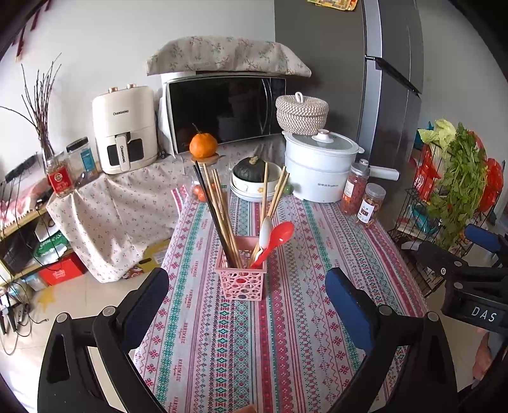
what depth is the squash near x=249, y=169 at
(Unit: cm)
Roughly 54.6 cm.
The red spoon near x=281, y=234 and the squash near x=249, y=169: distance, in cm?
My estimate is 31.8 cm.
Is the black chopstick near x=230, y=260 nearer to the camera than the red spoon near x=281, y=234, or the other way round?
Looks like the red spoon.
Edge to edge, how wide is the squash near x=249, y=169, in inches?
3.6 in
